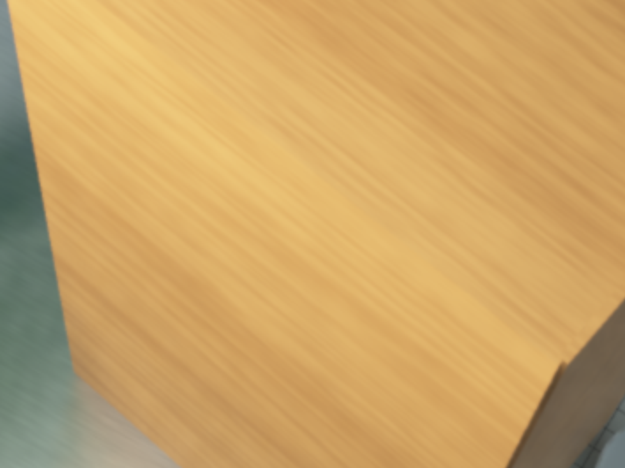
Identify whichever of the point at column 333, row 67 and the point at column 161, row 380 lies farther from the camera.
The point at column 161, row 380.
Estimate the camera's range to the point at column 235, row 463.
About 117.7 cm.
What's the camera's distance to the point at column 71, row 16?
About 81.3 cm.
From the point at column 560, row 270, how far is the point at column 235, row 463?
About 51.9 cm.
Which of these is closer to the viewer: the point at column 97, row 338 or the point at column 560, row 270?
The point at column 560, row 270.
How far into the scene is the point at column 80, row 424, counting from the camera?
About 131.5 cm.
